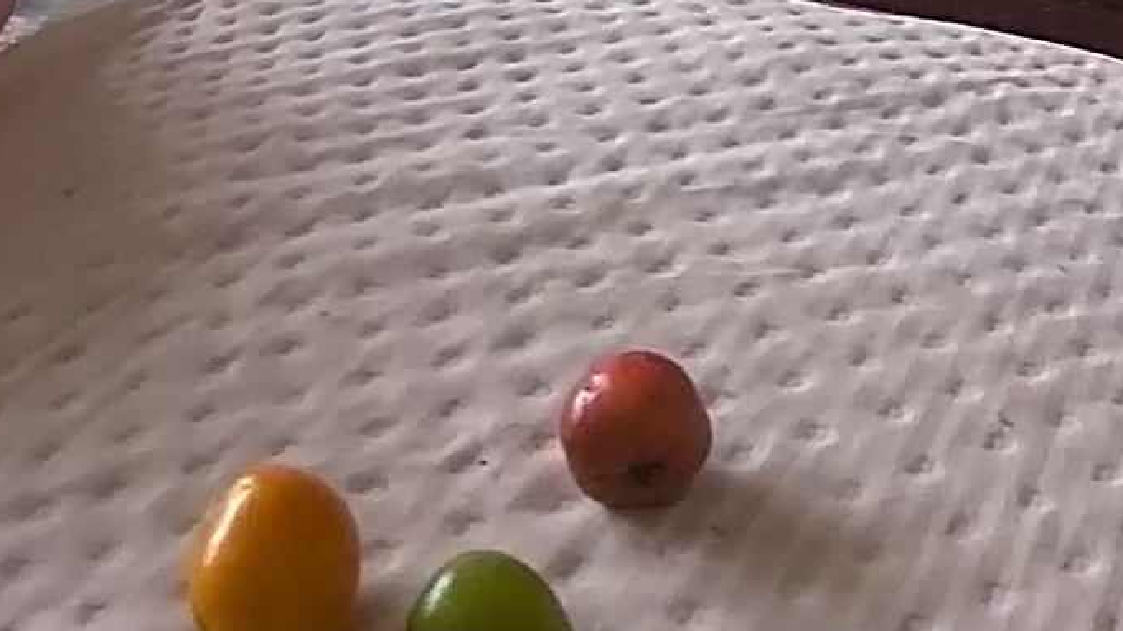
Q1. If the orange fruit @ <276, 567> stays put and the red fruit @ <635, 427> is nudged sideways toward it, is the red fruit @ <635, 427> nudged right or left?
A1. left

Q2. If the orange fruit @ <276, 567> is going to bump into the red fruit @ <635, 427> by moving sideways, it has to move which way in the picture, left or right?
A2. right

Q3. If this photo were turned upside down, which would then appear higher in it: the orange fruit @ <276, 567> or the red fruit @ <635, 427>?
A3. the orange fruit

